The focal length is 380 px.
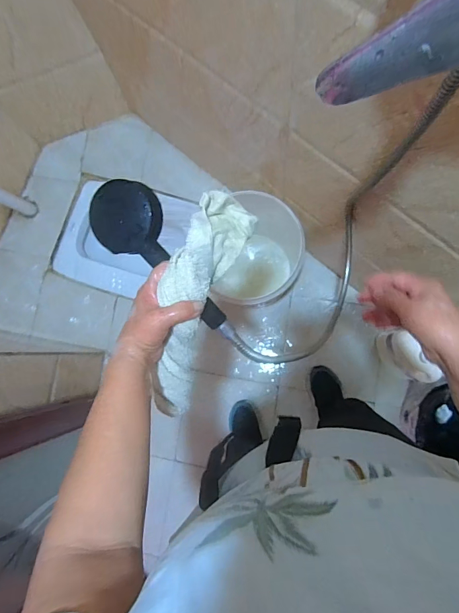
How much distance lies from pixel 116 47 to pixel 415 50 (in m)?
1.03

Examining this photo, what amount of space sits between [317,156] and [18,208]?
43.21 inches

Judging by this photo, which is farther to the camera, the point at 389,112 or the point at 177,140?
the point at 177,140

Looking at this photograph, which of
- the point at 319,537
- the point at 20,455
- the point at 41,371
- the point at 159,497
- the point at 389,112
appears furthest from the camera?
the point at 159,497

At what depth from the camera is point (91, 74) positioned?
45.41 inches

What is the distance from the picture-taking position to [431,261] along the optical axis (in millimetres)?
721

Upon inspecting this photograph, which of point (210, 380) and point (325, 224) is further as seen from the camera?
point (210, 380)

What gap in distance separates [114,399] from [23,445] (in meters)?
0.58

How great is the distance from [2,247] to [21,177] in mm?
263

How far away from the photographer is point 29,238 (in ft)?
4.57

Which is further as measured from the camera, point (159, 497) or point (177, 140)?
point (177, 140)

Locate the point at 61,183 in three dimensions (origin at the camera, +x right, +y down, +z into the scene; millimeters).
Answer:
(-617, -452, 1382)

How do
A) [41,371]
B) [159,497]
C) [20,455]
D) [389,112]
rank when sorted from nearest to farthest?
[389,112]
[20,455]
[41,371]
[159,497]

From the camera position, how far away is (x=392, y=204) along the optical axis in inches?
25.99

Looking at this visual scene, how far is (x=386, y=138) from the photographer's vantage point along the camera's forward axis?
1.735 ft

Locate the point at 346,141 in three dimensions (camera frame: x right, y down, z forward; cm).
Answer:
(18.6, -25.9, 60.5)

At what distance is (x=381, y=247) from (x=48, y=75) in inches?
41.92

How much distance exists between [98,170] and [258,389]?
977 mm

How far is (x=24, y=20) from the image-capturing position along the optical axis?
93.6 centimetres

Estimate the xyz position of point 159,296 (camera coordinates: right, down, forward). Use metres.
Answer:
(-0.076, -0.010, 0.410)

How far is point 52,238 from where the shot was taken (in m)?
1.42

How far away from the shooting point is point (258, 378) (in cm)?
122.1

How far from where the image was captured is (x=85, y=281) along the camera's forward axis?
4.540 feet
